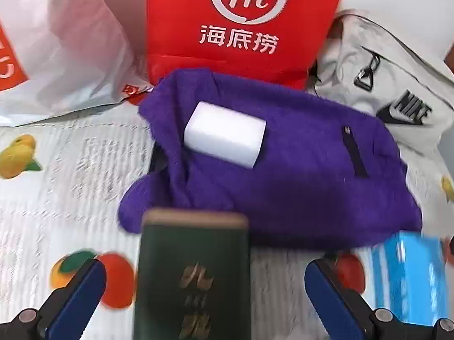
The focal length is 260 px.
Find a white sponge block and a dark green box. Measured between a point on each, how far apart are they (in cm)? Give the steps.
White sponge block: at (225, 134), depth ≈ 26.1 cm
Dark green box: at (192, 301), depth ≈ 15.4 cm
Offset in the image plane ≈ 13.2 cm
Depth offset = 26.1 - 15.4 = 10.7 cm
Straight-line distance = √(offset in the image plane² + depth offset²) = √(13.2² + 10.7²) = 17.0 cm
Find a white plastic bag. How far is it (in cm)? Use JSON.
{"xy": [14, 25], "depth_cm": 14.0}
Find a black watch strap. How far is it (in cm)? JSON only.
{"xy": [353, 153], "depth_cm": 33.0}
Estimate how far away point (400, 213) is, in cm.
26.7
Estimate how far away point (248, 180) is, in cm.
27.7
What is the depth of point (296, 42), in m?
0.272
